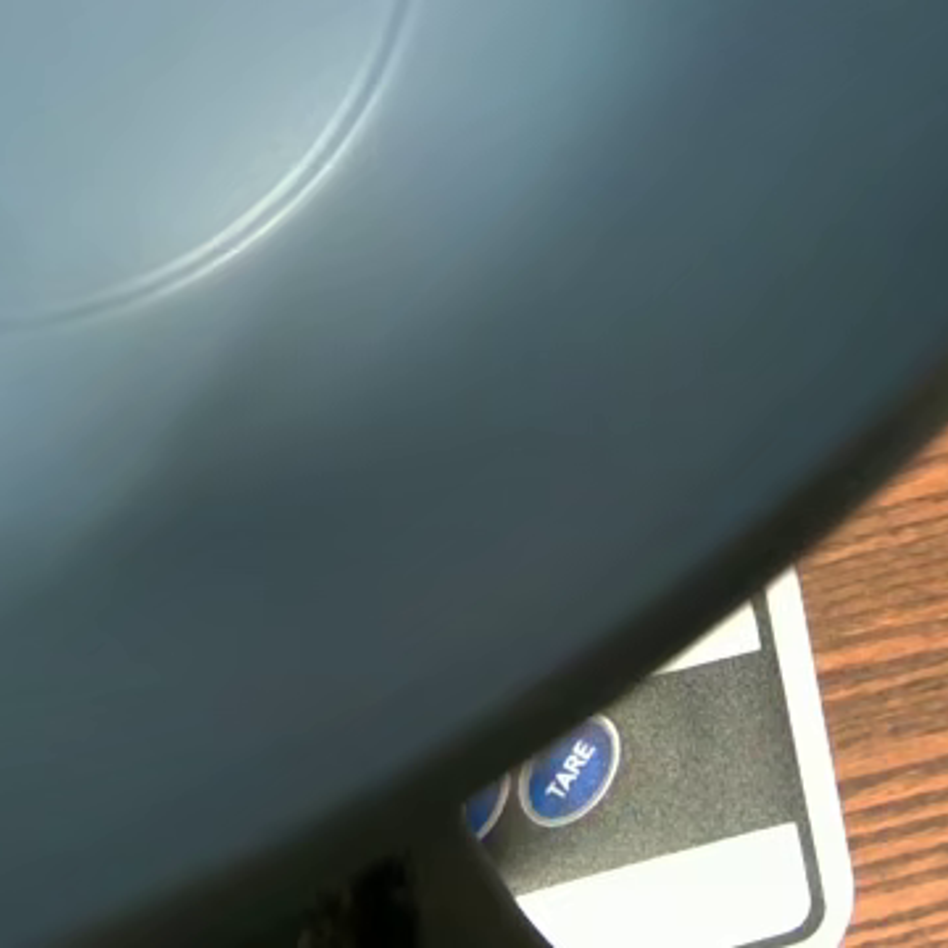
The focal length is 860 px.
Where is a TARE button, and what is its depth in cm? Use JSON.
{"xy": [564, 772], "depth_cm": 10.7}
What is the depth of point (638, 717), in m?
0.108
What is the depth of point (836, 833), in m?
0.111
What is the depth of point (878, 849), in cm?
12.7
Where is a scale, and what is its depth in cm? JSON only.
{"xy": [738, 817], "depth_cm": 10.9}
